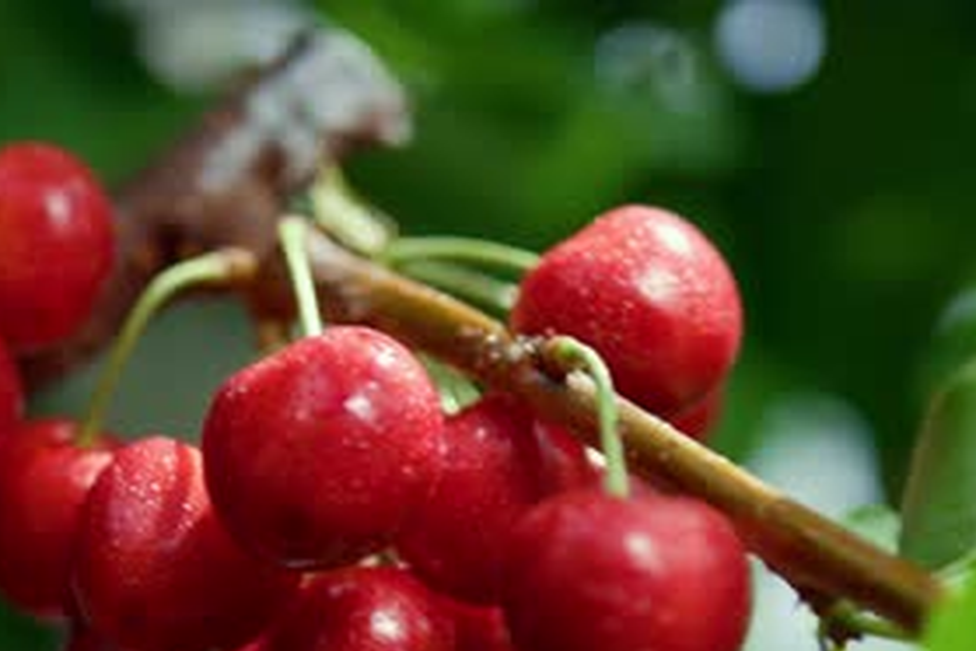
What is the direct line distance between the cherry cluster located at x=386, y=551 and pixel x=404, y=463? approx. 0.027 meters
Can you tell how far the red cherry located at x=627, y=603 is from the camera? approx. 0.272 meters
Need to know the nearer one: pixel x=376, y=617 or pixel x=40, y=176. pixel x=376, y=617
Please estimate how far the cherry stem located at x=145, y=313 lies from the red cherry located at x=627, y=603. approx. 0.094 meters
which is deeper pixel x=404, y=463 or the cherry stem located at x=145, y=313 the cherry stem located at x=145, y=313
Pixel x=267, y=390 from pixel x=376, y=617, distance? approx. 0.026 meters
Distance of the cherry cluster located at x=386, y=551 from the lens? approx. 0.323 meters
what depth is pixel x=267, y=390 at approx. 0.298 meters
